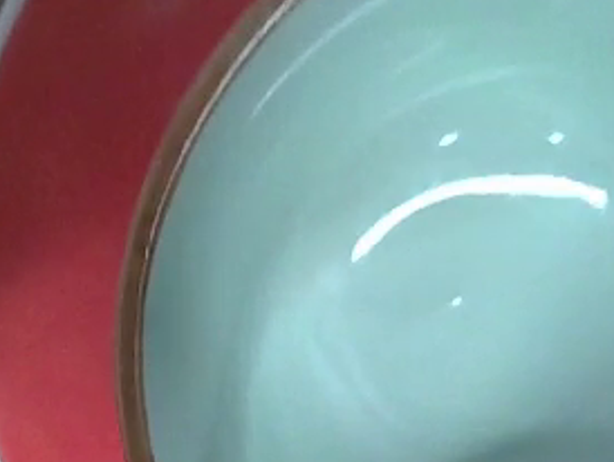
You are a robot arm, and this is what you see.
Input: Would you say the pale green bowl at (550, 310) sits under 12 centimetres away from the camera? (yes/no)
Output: no
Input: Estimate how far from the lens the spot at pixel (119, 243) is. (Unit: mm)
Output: In camera coordinates, the spot at pixel (119, 243) has a depth of 155 millimetres.
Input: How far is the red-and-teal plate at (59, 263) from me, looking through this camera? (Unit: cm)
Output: In this image, the depth of the red-and-teal plate at (59, 263) is roughly 15.0 centimetres.
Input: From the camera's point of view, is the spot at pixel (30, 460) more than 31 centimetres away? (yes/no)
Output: no
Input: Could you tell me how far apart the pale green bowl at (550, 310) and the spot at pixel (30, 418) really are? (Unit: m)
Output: The vector from the pale green bowl at (550, 310) to the spot at pixel (30, 418) has a length of 0.103 metres.
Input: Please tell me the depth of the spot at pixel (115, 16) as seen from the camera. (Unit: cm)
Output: Looking through the camera, the spot at pixel (115, 16) is about 15.0 centimetres away.
